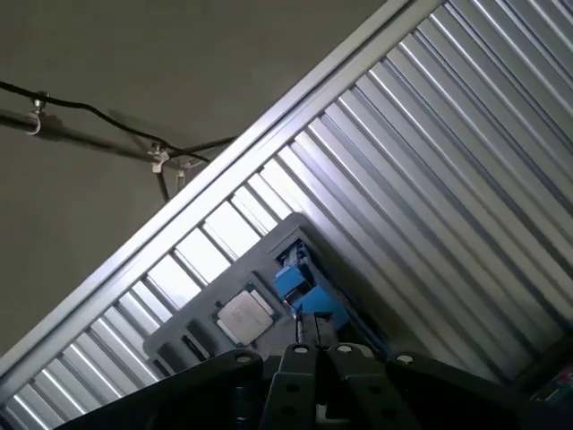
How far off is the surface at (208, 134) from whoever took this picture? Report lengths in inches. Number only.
44.6
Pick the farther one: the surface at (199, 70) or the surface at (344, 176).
surface at (199, 70)
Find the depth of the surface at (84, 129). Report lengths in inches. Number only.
45.7
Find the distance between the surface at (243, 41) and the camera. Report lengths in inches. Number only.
44.5
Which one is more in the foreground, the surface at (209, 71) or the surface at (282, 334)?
surface at (282, 334)
